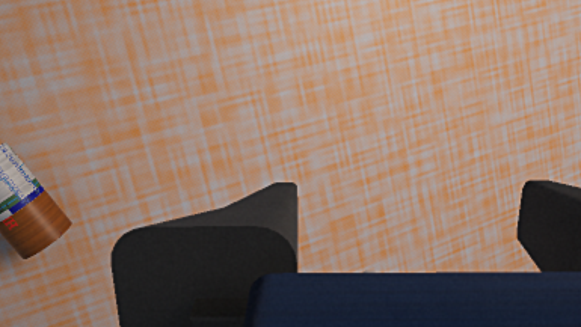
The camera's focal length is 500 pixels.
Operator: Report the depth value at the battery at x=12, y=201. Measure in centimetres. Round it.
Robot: 27 centimetres
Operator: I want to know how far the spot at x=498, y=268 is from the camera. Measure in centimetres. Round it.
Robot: 45 centimetres
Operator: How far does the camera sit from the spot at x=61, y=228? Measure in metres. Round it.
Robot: 0.29 metres
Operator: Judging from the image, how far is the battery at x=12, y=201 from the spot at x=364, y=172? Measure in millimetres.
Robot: 241 millimetres
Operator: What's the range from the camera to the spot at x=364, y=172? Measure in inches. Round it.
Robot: 15 inches
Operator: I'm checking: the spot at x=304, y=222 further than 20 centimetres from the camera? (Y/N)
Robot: Y
